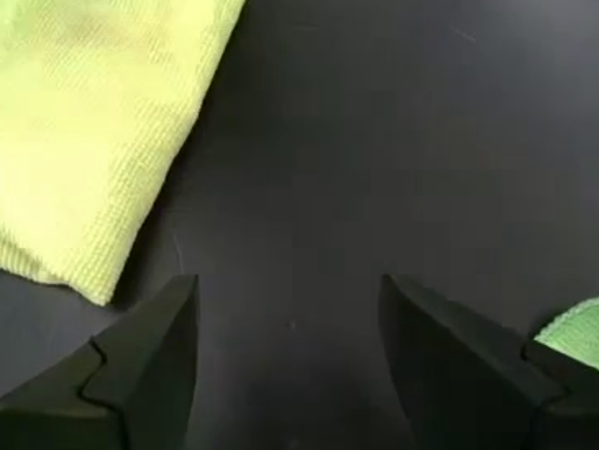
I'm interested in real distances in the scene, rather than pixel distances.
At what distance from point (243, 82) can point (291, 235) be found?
0.204 ft

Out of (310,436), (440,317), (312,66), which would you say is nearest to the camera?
(440,317)

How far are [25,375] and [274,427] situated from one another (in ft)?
0.257

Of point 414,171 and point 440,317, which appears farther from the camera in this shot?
point 414,171

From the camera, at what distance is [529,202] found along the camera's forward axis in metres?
0.184

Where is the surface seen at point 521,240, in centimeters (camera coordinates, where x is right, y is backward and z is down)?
(7.1, -17.9, 0.5)

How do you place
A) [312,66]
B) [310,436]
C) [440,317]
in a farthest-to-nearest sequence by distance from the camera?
[312,66] > [310,436] > [440,317]

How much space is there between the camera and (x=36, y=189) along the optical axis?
15.5 centimetres

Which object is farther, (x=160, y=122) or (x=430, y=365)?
(x=160, y=122)

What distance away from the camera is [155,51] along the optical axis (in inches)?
7.10

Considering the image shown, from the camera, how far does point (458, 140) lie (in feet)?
0.626

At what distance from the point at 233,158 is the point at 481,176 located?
8.5cm

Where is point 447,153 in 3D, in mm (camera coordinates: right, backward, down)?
(50, -189, -25)

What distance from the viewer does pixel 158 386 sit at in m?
0.072

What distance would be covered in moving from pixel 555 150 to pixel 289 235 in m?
0.097

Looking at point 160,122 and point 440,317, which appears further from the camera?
point 160,122

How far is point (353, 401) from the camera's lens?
16.0 centimetres

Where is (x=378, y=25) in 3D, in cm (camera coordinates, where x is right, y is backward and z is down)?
(3.0, -20.7, -7.7)

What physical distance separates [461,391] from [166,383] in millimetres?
42

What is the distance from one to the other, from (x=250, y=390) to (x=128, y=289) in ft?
0.164

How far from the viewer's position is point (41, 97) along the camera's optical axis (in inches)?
6.65

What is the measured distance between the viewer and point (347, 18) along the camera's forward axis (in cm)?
20.7

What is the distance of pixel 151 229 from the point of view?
0.176m
